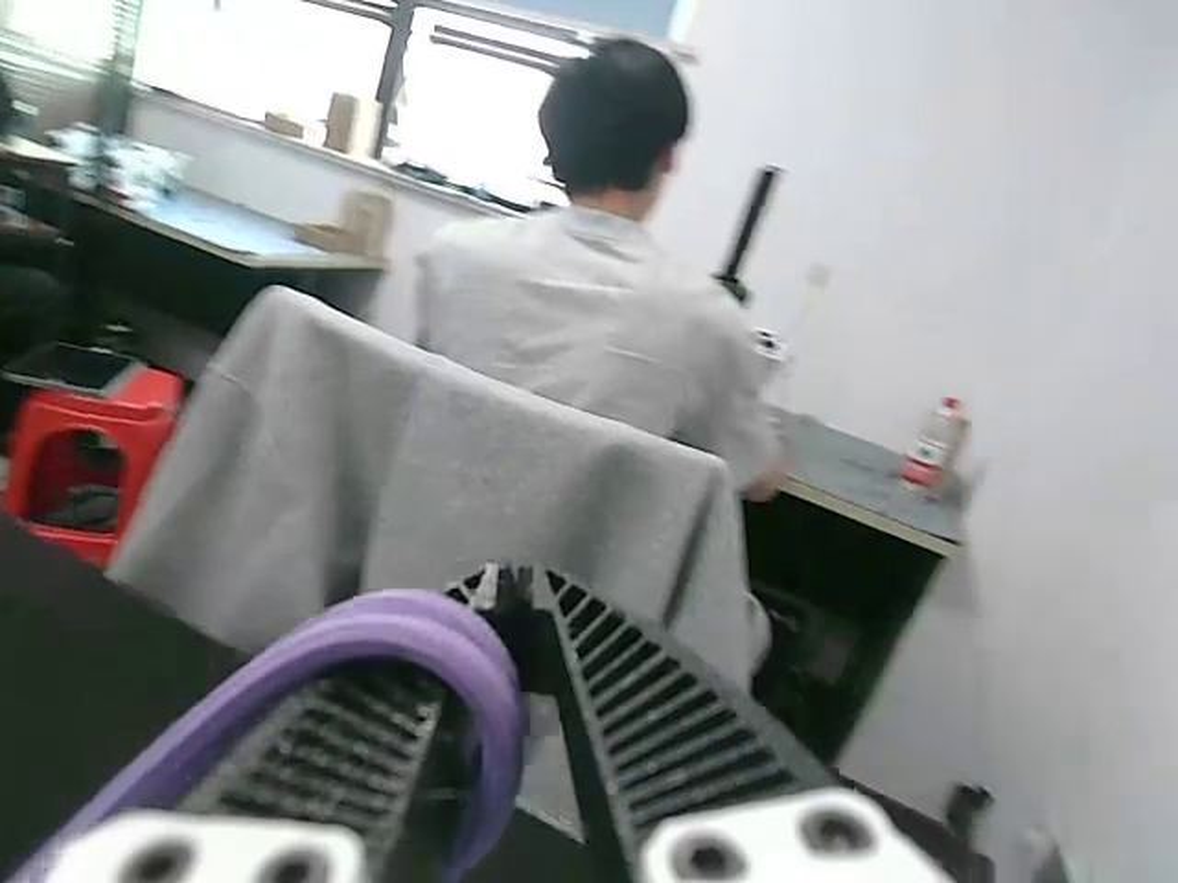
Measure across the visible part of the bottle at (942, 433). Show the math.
Real size: about 19.5 cm
Edges: (915, 488), (958, 402)
Apparent size = sqrt((958 - 915)^2 + (488 - 402)^2) = 96 px
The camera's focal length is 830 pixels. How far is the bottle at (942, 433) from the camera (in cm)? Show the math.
Depth = focal length * real size / apparent size = 830 * 19.5 / 96 = 168.6 cm
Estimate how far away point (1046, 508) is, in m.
1.62
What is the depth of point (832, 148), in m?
1.86
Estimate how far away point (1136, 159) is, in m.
1.61
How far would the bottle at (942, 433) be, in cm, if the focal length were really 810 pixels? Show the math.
Depth = focal length * real size / apparent size = 810 * 19.5 / 96 = 164.5 cm
